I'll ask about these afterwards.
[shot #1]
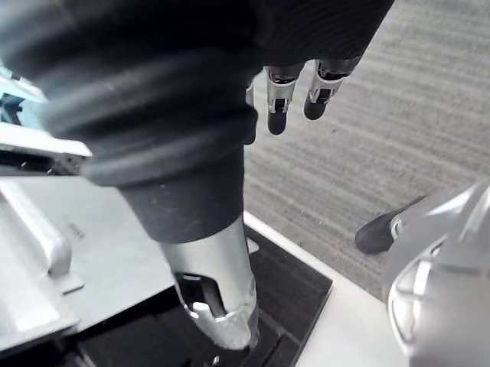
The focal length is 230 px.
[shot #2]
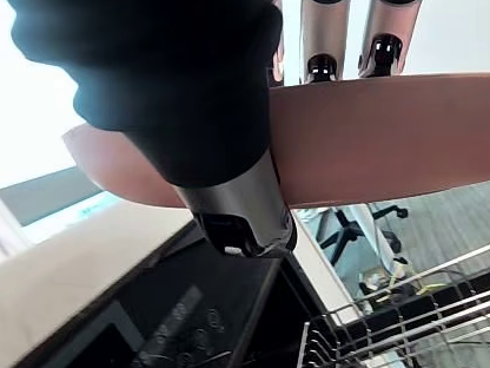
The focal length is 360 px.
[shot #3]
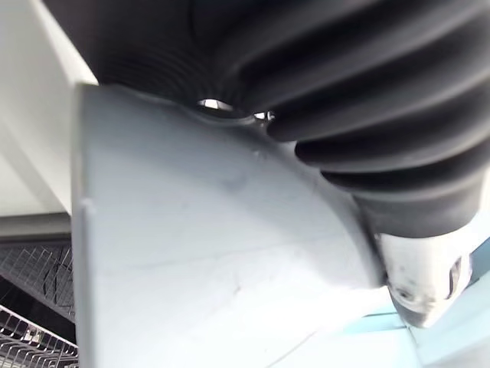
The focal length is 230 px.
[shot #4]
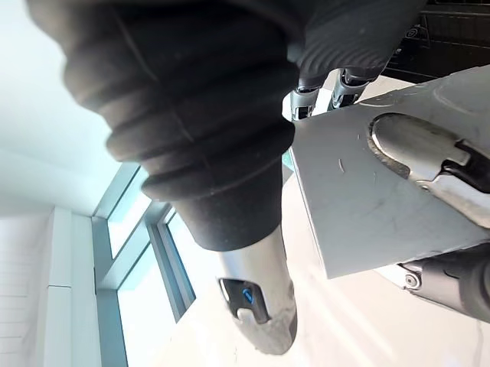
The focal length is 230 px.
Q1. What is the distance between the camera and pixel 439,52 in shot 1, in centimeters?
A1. 52.4 cm.

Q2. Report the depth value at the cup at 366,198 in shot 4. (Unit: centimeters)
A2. 8.9 cm.

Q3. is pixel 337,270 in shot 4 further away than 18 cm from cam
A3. No.

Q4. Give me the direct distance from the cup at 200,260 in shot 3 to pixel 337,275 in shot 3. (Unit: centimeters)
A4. 5.1 cm.

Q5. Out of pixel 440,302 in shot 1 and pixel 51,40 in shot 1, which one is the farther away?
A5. Pixel 440,302 in shot 1.

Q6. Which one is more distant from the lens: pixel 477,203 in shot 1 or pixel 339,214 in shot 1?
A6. Pixel 339,214 in shot 1.

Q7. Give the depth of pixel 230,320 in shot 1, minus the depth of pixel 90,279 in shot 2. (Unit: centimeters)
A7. -9.0 cm.

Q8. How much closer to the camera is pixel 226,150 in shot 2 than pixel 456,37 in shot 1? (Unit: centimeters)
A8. 43.8 cm.

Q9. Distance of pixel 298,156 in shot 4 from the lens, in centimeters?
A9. 10.3 cm.

